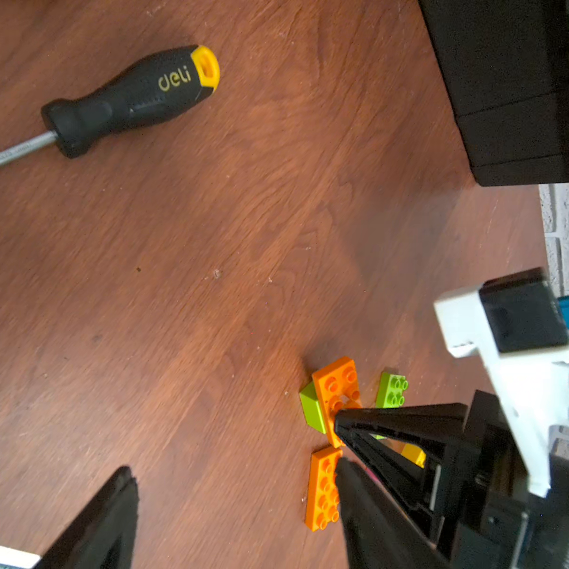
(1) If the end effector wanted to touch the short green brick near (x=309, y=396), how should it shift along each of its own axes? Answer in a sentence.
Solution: Move the gripper 5.4 cm to the right, 9.8 cm down and 13.0 cm forward.
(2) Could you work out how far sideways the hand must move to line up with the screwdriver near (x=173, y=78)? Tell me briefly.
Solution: About 3.3 cm to the left, I think.
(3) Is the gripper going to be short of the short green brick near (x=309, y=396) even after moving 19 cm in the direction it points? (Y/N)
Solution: N.
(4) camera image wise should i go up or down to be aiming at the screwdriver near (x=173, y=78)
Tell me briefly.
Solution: Up, toward the screwdriver near (x=173, y=78).
